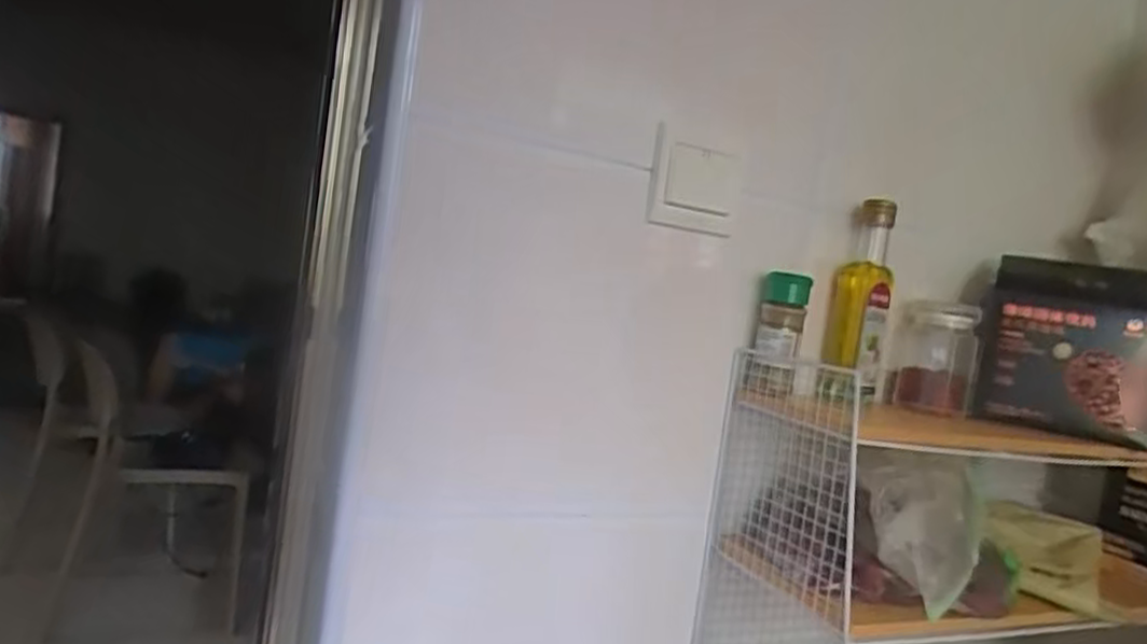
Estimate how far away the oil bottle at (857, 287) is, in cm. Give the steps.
Edge pixels: (875, 198), (845, 400)
Real size: about 19.1 cm
Size in the image = sqrt((875 - 845)^2 + (400 - 198)^2) = 204 px
Focal length: about 770 px
Distance = focal length * real size / size in the image = 770 * 19.1 / 204 = 72.1 cm
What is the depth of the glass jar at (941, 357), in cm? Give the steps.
Edge pixels: (947, 302), (927, 411)
Real size: about 10.7 cm
Size in the image = sqrt((947 - 927)^2 + (411 - 302)^2) = 111 px
Distance = focal length * real size / size in the image = 770 * 10.7 / 111 = 74.2 cm
